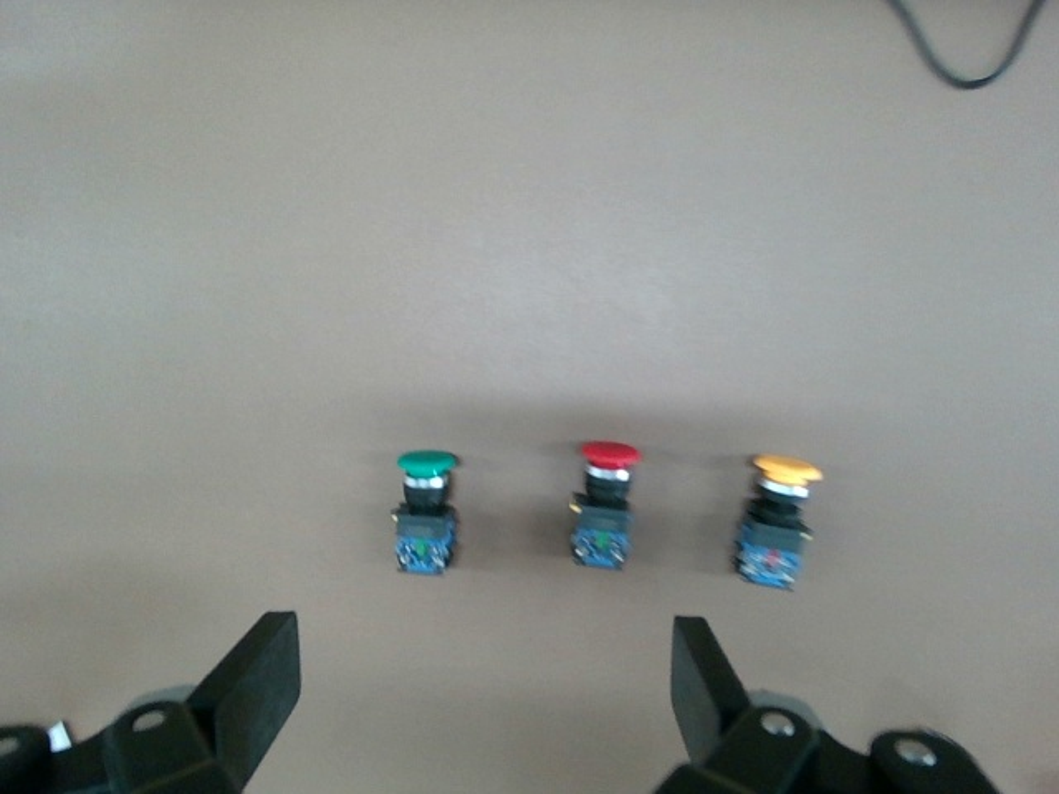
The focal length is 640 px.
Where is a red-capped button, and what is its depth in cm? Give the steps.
Pixel: (604, 454)
Edge pixels: (583, 452), (640, 458)
Apparent size = sqrt((640 - 583)^2 + (458 - 452)^2) = 57 px
Real size: about 3.7 cm
Distance = focal length * real size / apparent size = 640 * 3.7 / 57 = 41.5 cm
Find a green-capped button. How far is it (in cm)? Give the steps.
Pixel: (424, 462)
Edge pixels: (397, 463), (455, 463)
Apparent size = 455 - 397 = 58 px
Real size: about 3.8 cm
Distance = focal length * real size / apparent size = 640 * 3.8 / 58 = 41.9 cm
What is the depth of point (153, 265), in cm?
45.4
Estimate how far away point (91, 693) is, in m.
0.491
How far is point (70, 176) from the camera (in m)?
0.454
